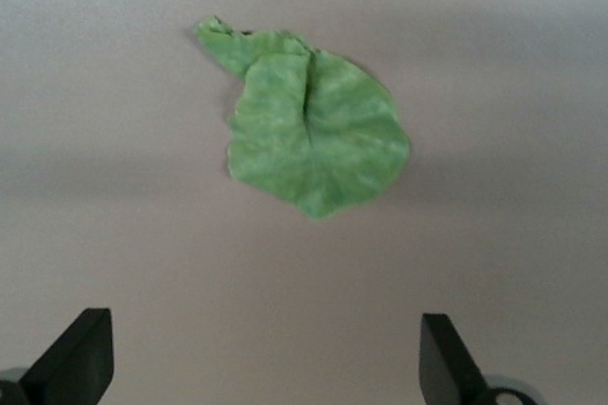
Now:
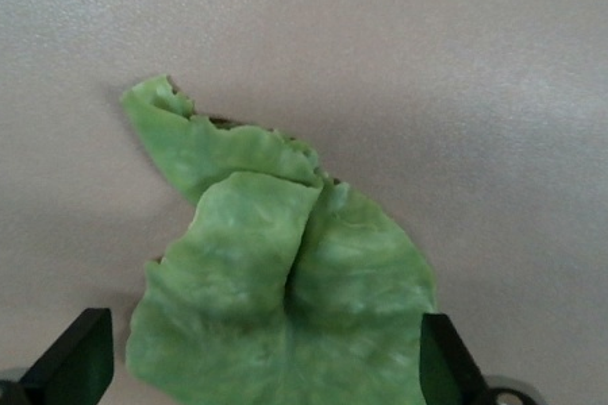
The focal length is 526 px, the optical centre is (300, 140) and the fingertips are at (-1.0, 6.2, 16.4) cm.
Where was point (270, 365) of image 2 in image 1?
[305, 158]
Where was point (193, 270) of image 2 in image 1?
[252, 113]
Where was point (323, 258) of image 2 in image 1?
[320, 93]
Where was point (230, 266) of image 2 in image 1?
[269, 107]
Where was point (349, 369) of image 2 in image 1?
[349, 151]
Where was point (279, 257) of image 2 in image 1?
[294, 96]
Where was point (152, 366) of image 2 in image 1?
[244, 172]
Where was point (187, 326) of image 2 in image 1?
[256, 146]
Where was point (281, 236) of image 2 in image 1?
[292, 85]
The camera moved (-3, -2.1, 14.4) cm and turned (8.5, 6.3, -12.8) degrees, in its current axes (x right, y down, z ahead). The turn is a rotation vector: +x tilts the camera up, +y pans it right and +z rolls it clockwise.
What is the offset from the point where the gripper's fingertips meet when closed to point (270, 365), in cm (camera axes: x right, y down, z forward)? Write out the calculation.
In image 1: (305, 158)
Lens distortion: small
With the camera's turn undone = (305, 158) rotated by (-8.5, -6.3, 12.8) degrees = (234, 231)
Parallax in y = 231 - 365 = -134 px
Pixels from centre = 231 - 140 = 91 px
Depth = (focal length * move down - pixels from centre * move ahead) / parallax = (526 * (-2.1) - 91 * 14.4) / (-134) = (-1104.6 - 1310.4) / (-134) = -2415 / (-134) = 18.0 cm
Right of the camera = (x - centre x) * depth / focal length = (270 - 300) * 18.0 / 526 = -1.0 cm
Down from the camera = (y - centre y) * depth / focal length = (365 - 140) * 18.0 / 526 = 7.7 cm
From the fingertips = (right, down, depth) - fingertips = (-1.0, 7.7, 18.0) - (-1.0, 6.2, 16.4) = (0.0, 1.5, 1.6) cm
Is that point where the fingertips would close? maybe
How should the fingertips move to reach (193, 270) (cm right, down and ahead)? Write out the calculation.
In image 1: (252, 113)
Lens distortion: small
With the camera's turn undone = (252, 113) rotated by (-8.5, -6.3, 12.8) degrees = (192, 174)
Parallax in y = 174 - 270 = -96 px
Pixels from centre = 174 - 140 = 34 px
Depth = (focal length * move down - pixels from centre * move ahead) / parallax = (526 * (-2.1) - 34 * 14.4) / (-96) = (-1104.6 - 489.6) / (-96) = -1594.2 / (-96) = 16.6 cm
Right of the camera = (x - centre x) * depth / focal length = (193 - 300) * 16.6 / 526 = -3.4 cm
Down from the camera = (y - centre y) * depth / focal length = (270 - 140) * 16.6 / 526 = 4.1 cm
From the fingertips = (right, down, depth) - fingertips = (-3.4, 4.1, 16.6) - (-1.0, 6.2, 16.4) = (-2.4, -2.1, 0.2) cm
Is that point where the fingertips would close? no
